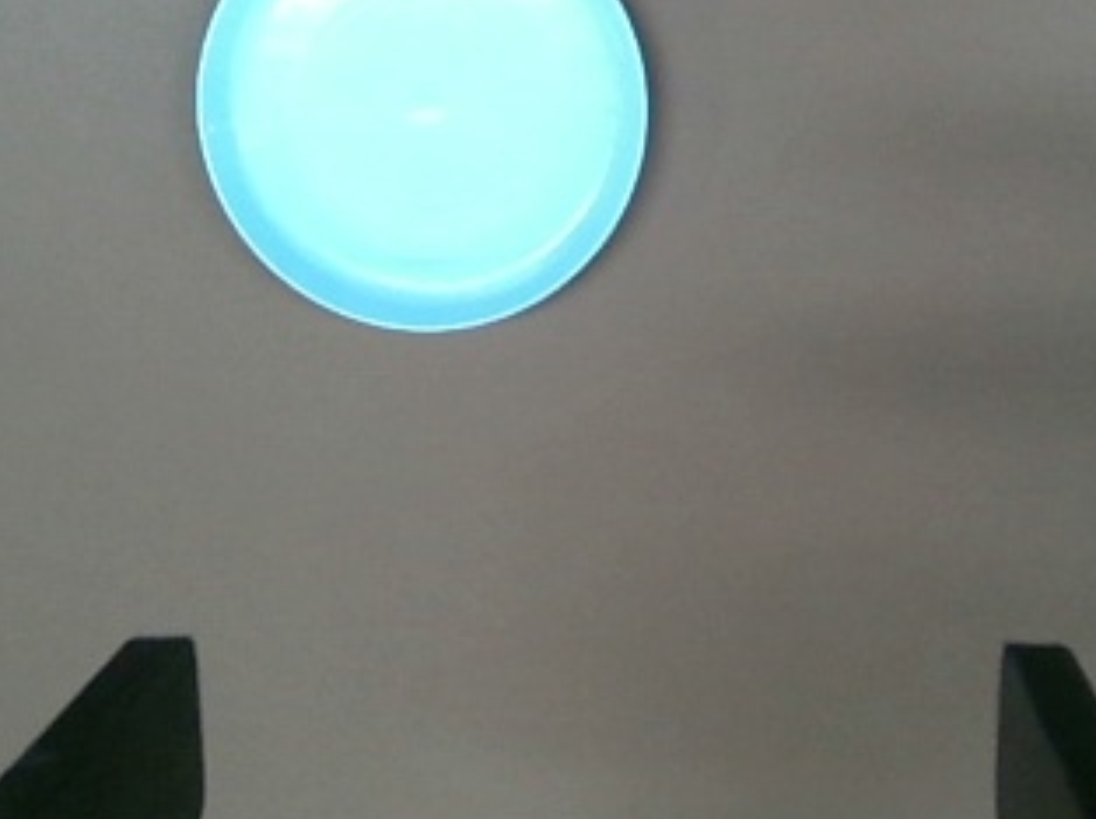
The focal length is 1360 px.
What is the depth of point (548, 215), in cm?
57.6
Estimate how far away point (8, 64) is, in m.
0.576
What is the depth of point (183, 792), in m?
0.147
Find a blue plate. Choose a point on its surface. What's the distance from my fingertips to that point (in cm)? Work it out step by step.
Where the fingertips would meet: pixel (598, 720), depth ≈ 16.4 cm
Blue plate: pixel (418, 68), depth ≈ 57.0 cm
Forward = object depth − fingertip depth = 57.0 − 16.4 = 40.6 cm
Right of the fingertips ≈ -10.1 cm
Down from the fingertips ≈ -12.1 cm
Straight-line distance = √(forward² + right² + down²) = √(40.6² + (-10.1)² + (-12.1)²) = 43.6 cm
